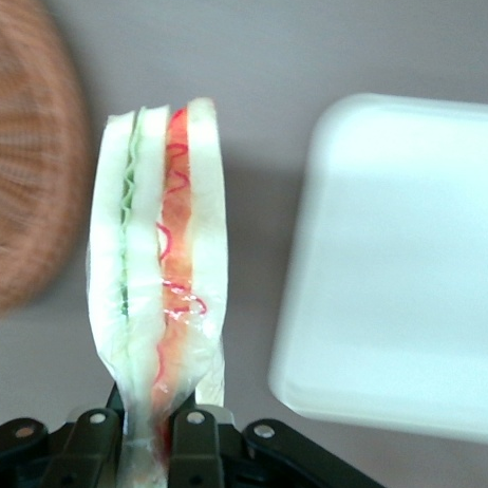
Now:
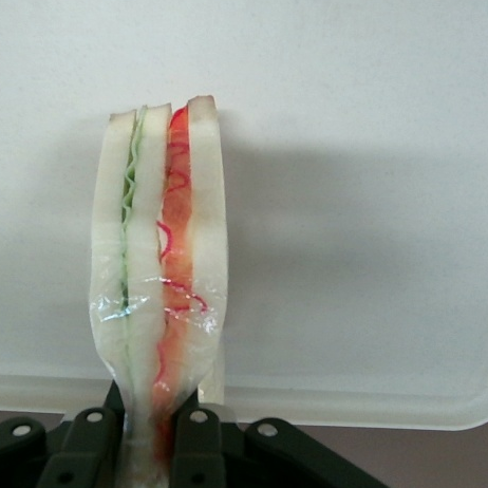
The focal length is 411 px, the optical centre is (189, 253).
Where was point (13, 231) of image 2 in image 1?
[370, 294]
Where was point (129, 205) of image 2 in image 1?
moved
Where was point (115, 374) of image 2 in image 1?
moved
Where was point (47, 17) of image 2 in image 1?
[439, 169]
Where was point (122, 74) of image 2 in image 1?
[477, 203]
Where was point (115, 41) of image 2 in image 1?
[479, 184]
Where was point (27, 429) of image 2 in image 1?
on the gripper
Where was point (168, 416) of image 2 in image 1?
moved
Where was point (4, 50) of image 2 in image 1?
[405, 186]
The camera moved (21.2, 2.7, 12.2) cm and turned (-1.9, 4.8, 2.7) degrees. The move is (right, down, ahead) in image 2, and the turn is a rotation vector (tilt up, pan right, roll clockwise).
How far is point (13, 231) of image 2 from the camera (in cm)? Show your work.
In image 1: (370, 294)
Lens distortion: small
Corrected for the turn = (370, 294) rotated by (1.9, -4.8, -2.7) degrees = (331, 272)
Disparity in x = 331 - 13 = 318 px
Pixels from centre = 331 - 189 = 142 px
Depth = (focal length * move right - pixels from centre * move ahead) / disparity = (411 * 21.2 - 142 * 12.2) / 318 = (8713.2 - 1732.4) / 318 = 6980.8 / 318 = 22.0 cm
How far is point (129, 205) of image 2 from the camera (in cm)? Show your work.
In image 1: it moved, so can't triangulate
Depth ~ 13.8 cm
